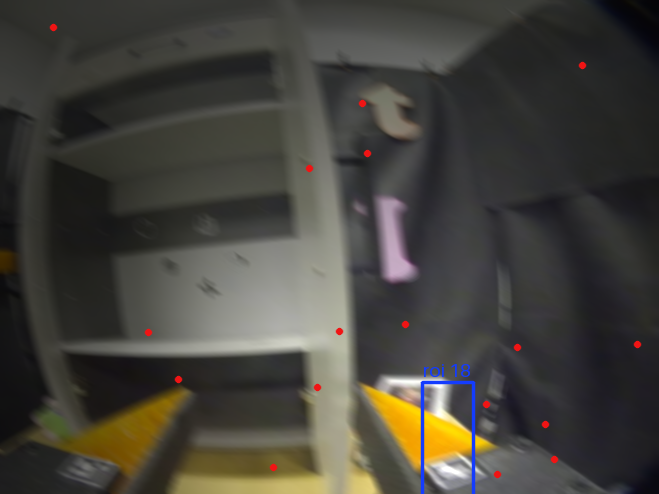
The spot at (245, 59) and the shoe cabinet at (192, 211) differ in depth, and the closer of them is the spot at (245, 59).
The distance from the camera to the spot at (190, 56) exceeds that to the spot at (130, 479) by 0.387 m.
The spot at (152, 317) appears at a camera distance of 0.682 m.
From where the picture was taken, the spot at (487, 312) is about 1.009 m away.
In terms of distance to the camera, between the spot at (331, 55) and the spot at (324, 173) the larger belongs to the spot at (331, 55).
